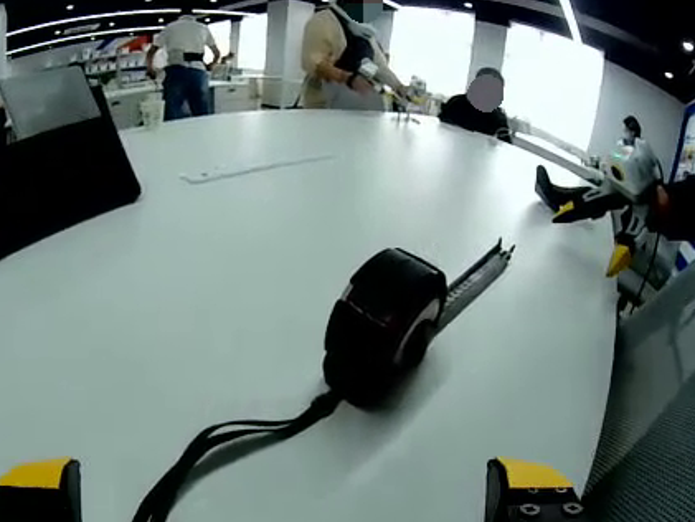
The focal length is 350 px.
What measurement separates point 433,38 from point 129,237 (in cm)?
610.6

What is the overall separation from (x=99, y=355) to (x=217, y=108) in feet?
11.921

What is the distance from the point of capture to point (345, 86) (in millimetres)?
1493

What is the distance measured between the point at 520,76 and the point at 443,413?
18.467 ft

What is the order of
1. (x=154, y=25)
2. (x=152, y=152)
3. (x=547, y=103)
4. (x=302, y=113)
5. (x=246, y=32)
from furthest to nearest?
1. (x=246, y=32)
2. (x=154, y=25)
3. (x=547, y=103)
4. (x=302, y=113)
5. (x=152, y=152)

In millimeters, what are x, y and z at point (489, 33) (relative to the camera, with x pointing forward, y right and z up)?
(4285, 2324, 3556)

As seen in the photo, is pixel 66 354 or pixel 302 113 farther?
pixel 302 113

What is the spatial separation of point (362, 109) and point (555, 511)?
1745 millimetres

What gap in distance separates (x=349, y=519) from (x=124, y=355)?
18.7 cm

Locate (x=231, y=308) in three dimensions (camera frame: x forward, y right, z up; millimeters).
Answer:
(273, -94, -38)

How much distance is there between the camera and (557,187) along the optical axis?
0.689 m

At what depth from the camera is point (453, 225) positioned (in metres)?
0.510

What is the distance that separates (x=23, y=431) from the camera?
13.0cm

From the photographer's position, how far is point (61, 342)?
19.9 cm

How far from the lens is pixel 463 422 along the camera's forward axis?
0.221 m

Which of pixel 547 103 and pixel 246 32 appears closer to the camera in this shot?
pixel 547 103

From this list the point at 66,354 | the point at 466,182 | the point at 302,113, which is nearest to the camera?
the point at 66,354

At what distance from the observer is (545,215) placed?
0.695 meters

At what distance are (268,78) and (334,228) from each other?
6.014 m

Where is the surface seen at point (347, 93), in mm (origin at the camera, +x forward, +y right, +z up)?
(1524, 23, 794)

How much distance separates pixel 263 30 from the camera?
5.577m

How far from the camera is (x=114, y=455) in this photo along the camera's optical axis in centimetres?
14.3
